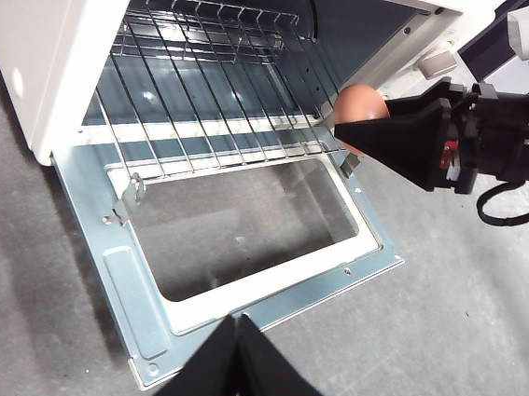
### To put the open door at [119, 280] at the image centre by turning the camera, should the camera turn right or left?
left

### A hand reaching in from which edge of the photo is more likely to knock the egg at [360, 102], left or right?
right

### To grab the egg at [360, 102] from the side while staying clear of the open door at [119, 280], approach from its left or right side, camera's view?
right

